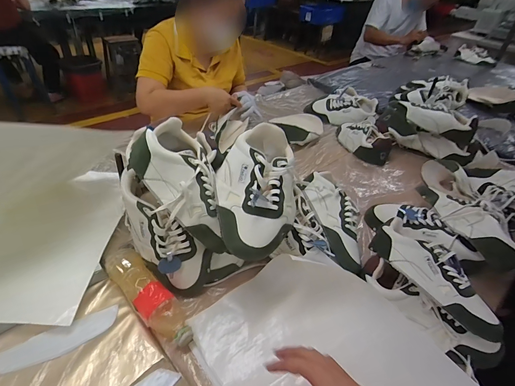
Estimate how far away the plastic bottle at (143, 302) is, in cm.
53.7
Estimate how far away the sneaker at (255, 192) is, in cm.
54.6
